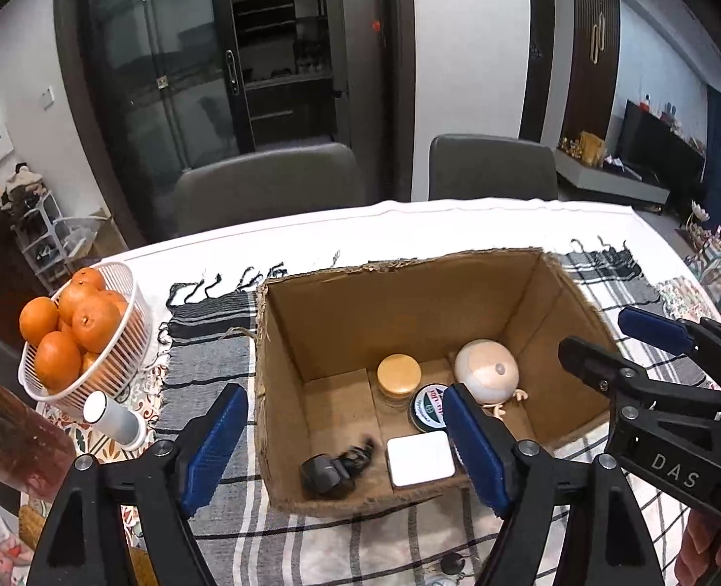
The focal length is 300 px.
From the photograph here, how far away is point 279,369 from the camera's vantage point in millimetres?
195

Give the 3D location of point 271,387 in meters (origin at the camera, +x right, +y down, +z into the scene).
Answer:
(-0.050, 0.053, 0.159)

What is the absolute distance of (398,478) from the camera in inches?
8.30

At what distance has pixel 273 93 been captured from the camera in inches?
97.58

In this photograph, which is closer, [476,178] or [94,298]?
[94,298]

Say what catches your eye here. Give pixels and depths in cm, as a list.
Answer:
- big-headed figurine (486,372): 25.9 cm
- black gadget (331,471): 17.5 cm
- checked cloth (210,318): 37.2 cm

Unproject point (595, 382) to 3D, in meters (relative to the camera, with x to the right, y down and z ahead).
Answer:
(0.103, 0.037, 0.098)

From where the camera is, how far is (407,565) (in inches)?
6.97

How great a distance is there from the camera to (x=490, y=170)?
600 mm

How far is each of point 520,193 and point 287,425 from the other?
693 mm

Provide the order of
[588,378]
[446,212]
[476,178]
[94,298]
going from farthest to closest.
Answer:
[476,178] > [446,212] > [94,298] > [588,378]

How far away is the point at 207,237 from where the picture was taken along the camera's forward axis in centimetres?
51.2

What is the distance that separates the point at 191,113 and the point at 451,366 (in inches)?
56.67

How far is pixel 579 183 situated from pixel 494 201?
2.17m

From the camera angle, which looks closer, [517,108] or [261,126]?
[517,108]

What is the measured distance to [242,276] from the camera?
16.84 inches

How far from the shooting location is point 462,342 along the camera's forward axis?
0.30m

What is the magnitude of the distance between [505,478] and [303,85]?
3280 millimetres
